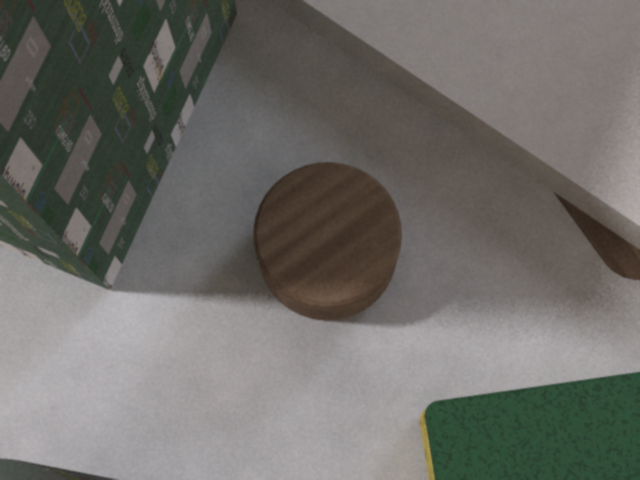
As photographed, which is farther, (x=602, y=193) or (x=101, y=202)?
(x=602, y=193)

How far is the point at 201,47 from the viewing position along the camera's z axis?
13.00 inches

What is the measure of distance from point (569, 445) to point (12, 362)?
15.6 centimetres

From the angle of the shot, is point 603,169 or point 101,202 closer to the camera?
point 101,202

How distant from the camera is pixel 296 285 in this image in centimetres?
31.2

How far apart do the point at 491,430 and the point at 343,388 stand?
4.7 centimetres

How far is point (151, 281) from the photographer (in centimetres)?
33.7

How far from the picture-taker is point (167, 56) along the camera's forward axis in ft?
0.987

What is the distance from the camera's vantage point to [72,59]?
23.6cm

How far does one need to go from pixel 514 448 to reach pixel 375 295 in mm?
56

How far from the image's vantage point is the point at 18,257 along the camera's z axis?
1.113 ft

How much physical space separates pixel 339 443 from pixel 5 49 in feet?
0.538

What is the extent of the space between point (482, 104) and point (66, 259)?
124 millimetres

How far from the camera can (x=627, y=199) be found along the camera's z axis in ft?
1.066

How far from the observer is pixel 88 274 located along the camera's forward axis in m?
0.320

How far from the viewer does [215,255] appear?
0.339 m

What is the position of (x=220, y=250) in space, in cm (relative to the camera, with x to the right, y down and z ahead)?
(-2.9, 0.3, 33.9)

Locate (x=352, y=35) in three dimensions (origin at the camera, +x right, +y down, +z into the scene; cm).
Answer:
(0.9, -5.9, 33.8)

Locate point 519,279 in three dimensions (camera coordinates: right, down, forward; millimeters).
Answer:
(58, 11, 337)

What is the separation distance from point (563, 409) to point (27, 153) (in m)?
0.154
